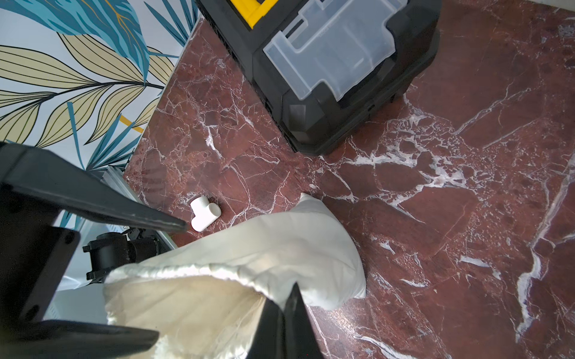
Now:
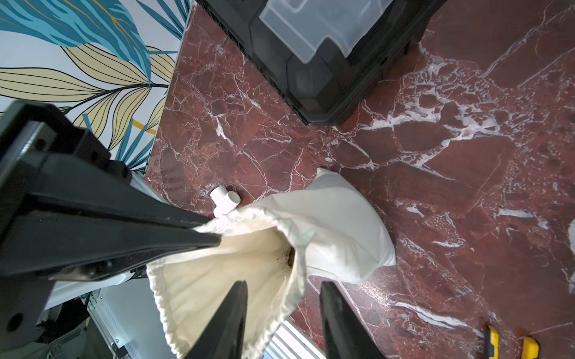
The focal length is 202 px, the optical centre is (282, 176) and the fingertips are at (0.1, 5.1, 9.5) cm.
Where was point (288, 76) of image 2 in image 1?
[283, 107]
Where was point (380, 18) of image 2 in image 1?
[370, 73]
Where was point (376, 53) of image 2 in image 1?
[365, 100]
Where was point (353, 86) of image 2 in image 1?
[341, 125]
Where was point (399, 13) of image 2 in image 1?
[388, 71]
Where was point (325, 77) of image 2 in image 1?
[317, 115]
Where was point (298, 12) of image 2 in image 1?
[299, 53]
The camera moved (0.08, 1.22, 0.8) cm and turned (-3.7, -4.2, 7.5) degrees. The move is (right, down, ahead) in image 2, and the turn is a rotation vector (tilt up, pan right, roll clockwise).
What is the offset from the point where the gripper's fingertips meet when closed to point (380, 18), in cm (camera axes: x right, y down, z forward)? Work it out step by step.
Same point in image 1: (370, 73)
Lens distortion: small, but non-square pixels can throw off triangulation
Depth by eye ≈ 19.0 cm
Right of the camera ≈ 9.2 cm
Down from the camera ≈ -13.8 cm
Offset = (right, down, depth) − fingertips = (9.2, -13.8, 19.0) − (0.1, 5.1, 9.5) = (9.1, -18.9, 9.5) cm
Is that point where the fingertips would close? no
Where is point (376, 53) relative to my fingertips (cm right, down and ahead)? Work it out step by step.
Same point in image 1: (365, 100)
Lens distortion: small, but non-square pixels can throw off triangulation
Depth by eye ≈ 22.5 cm
Right of the camera ≈ 10.5 cm
Down from the camera ≈ -12.8 cm
Offset = (right, down, depth) − fingertips = (10.5, -12.8, 22.5) − (0.1, 5.1, 9.5) = (10.4, -17.9, 13.0) cm
Is that point where the fingertips would close? no
